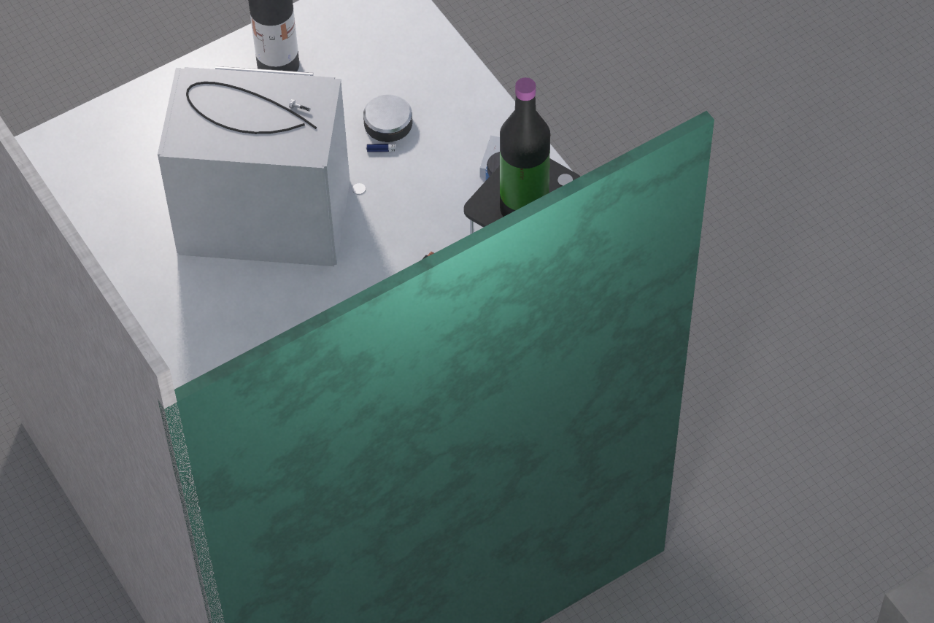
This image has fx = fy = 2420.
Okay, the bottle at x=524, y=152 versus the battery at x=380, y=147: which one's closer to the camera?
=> The bottle
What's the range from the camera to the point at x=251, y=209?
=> 3.96 metres
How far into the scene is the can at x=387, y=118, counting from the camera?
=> 4.20 metres
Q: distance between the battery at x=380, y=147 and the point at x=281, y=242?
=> 0.28 metres
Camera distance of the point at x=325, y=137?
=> 3.88 metres
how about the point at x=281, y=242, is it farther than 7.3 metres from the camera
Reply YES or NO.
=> NO
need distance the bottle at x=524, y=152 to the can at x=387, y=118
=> 0.64 metres
